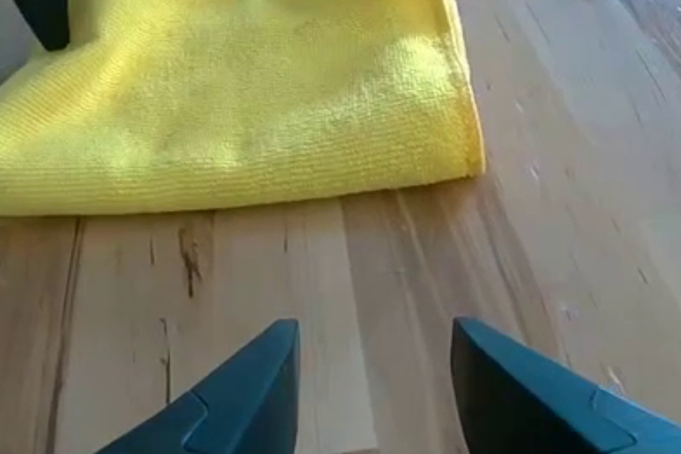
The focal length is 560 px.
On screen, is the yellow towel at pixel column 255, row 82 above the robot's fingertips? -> yes
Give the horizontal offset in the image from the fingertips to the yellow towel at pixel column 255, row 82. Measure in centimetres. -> 3.7 left
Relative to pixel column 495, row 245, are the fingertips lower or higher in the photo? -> lower
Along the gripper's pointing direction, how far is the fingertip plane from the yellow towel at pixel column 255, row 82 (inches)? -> 4.8
